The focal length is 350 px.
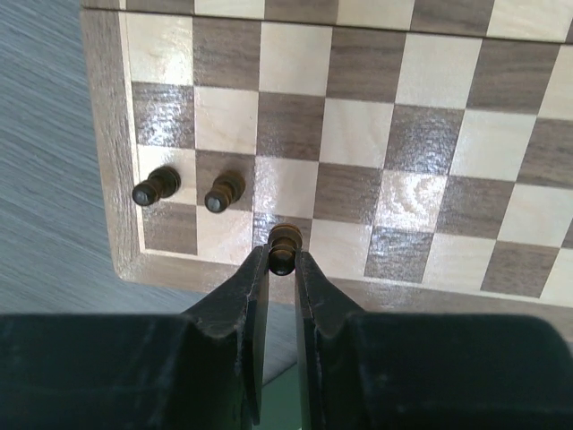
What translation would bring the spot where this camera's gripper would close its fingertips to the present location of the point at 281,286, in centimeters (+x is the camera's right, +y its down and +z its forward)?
(-0.1, 2.2, 4.7)

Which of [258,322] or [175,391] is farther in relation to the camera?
[258,322]

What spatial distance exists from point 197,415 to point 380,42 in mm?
150

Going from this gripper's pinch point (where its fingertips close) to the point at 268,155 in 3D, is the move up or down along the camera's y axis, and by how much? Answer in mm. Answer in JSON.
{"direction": "up", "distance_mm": 46}

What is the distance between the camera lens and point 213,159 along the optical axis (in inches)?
6.83

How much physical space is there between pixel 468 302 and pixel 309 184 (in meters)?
0.107

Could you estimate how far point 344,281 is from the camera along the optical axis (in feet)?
0.625

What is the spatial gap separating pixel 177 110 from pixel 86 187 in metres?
0.093

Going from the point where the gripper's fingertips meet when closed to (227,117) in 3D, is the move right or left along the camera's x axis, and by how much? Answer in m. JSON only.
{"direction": "left", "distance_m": 0.025}

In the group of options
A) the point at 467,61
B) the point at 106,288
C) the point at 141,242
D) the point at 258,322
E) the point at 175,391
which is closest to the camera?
the point at 175,391

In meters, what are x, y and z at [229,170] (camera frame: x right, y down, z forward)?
(-0.029, -0.022, 0.174)

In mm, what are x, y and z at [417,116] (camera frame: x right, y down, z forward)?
(58, -44, 155)

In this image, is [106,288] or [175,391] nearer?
[175,391]

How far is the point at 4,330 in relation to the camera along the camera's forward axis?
1.30 inches

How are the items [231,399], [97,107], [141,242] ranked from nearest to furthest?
[231,399] < [97,107] < [141,242]

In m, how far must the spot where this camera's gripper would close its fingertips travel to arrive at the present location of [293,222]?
0.035

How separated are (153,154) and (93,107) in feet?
0.118

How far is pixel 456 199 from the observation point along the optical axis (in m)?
0.167

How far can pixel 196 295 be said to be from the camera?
23.5 cm

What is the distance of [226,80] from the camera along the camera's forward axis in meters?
0.159

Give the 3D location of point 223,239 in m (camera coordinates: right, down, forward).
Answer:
(-0.035, 0.014, 0.189)

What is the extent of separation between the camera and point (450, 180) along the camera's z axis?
16.4 centimetres

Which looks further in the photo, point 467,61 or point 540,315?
point 540,315

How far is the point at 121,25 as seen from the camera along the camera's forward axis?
6.11 inches

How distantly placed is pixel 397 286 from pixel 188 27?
0.533 feet

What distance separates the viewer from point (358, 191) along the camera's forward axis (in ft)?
0.561

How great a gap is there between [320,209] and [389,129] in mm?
50
